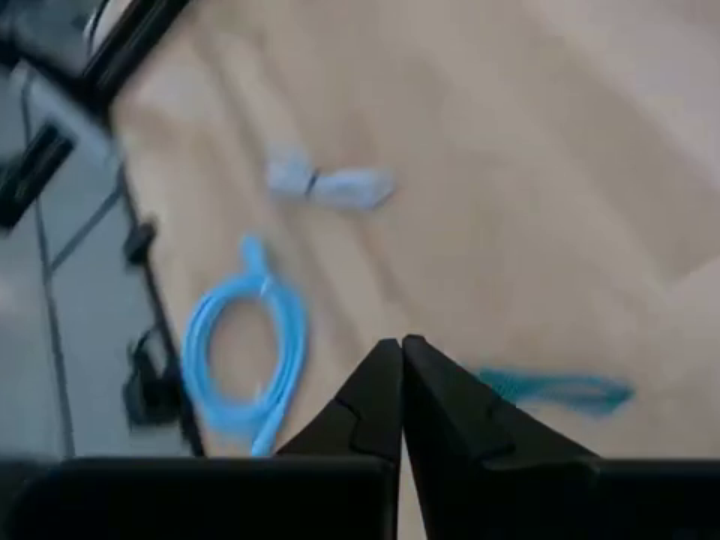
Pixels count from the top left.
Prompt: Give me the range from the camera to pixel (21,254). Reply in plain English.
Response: It's about 2.490 meters away.

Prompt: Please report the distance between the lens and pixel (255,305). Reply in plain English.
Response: Roughly 0.427 meters from the viewpoint.

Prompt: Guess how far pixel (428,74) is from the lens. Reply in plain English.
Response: The camera is 0.375 meters from pixel (428,74).

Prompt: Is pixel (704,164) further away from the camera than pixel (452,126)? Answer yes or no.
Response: No.

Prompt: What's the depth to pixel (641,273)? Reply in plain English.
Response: Pixel (641,273) sits about 0.273 meters away.

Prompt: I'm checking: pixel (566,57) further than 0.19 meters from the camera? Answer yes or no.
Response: Yes.

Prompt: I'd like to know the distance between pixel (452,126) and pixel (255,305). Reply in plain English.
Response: Approximately 0.221 meters.

